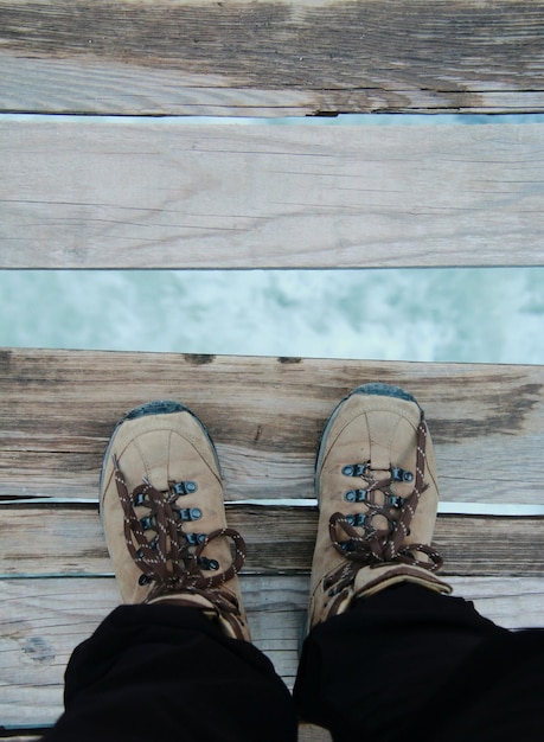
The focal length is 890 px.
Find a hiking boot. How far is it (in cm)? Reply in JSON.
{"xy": [372, 500], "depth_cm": 77.7}
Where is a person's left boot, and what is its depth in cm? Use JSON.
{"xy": [171, 517], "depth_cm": 76.5}
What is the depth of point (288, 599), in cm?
79.3
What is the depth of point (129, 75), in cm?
76.9
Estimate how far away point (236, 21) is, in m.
0.762
